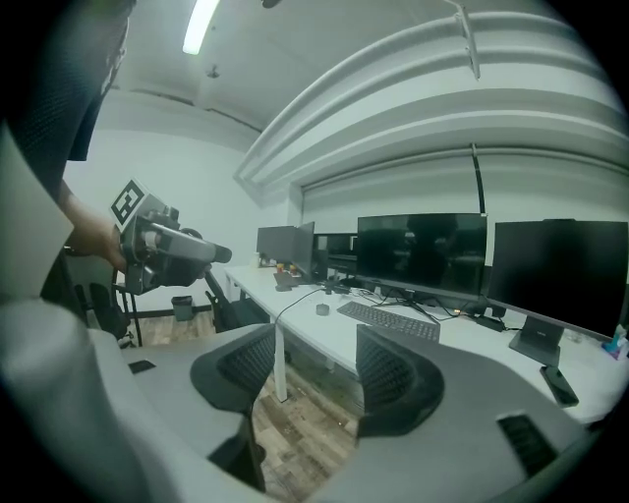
I'm wondering how far the spot at pixel x=213, y=235 is from the spot at pixel x=331, y=197. Answer in feet.
5.5 feet.
What's the depth of the spot at pixel x=331, y=197 in this frame? Answer in feet.
5.1 feet.
Check if the spot at pixel x=313, y=195 is closer to camera than the spot at pixel x=401, y=123. (Y/N)
N.
I need to know which of the spot at pixel x=442, y=301 and the spot at pixel x=213, y=235 is farther from the camera.
The spot at pixel x=213, y=235.
